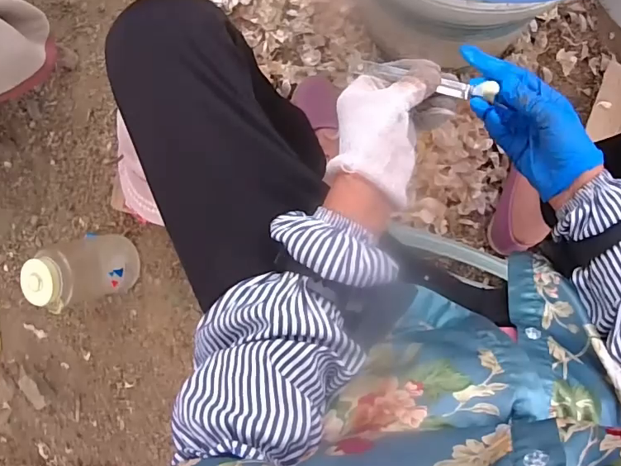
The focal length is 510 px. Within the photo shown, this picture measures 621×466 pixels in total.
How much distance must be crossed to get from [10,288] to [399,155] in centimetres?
86.8

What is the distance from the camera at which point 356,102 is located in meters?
0.399

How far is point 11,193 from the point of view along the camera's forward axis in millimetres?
891

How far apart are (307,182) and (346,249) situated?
0.097 meters

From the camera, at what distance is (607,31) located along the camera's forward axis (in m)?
0.718

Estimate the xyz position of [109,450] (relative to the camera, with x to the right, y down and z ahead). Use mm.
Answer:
(-411, 427, 891)

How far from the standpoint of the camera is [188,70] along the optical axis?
391mm

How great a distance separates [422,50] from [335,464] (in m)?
0.558

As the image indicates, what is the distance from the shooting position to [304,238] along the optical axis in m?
0.373

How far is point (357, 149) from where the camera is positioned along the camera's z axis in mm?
376

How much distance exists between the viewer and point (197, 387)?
351mm

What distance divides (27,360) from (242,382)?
79.8cm

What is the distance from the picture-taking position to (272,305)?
372 millimetres

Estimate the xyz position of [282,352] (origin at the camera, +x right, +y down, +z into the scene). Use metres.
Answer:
(-0.021, 0.084, 0.355)

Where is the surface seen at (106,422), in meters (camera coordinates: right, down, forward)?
(-0.410, 0.368, 0.895)

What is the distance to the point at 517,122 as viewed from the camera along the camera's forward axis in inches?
16.35
